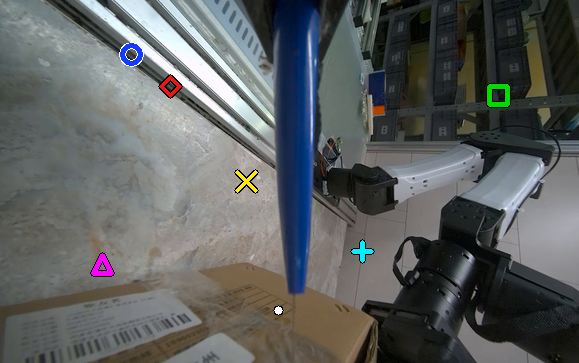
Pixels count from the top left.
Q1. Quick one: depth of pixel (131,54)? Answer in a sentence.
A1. The camera sees pixel (131,54) at a depth of 174 mm.

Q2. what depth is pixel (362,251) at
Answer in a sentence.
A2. Along the camera's viewing axis, pixel (362,251) is 686 mm out.

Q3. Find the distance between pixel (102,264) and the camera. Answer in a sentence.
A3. Measured from the camera, pixel (102,264) is 162 mm away.

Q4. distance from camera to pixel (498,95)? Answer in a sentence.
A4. By my estimate, pixel (498,95) is 1646 mm from the camera.

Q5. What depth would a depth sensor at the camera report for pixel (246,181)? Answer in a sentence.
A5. The depth at pixel (246,181) is 286 mm.

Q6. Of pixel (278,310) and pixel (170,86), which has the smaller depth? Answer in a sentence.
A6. Of pixel (278,310) and pixel (170,86), the one in front from the camera's view is pixel (278,310).

